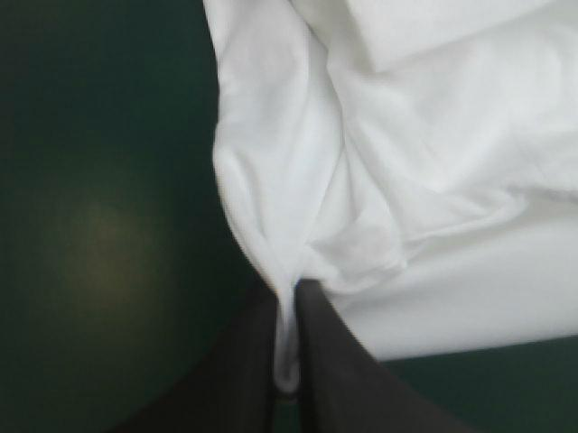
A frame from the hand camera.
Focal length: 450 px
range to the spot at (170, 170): 19.5 cm
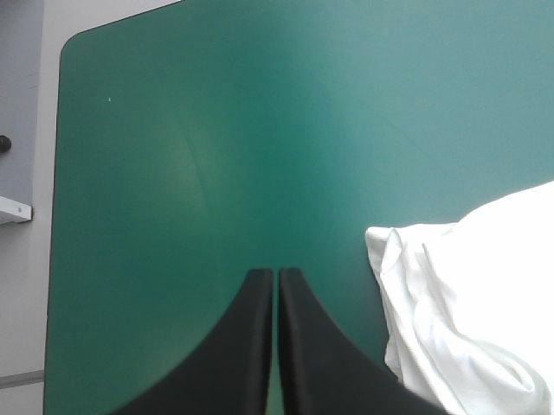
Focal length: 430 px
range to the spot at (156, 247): 46.1 cm
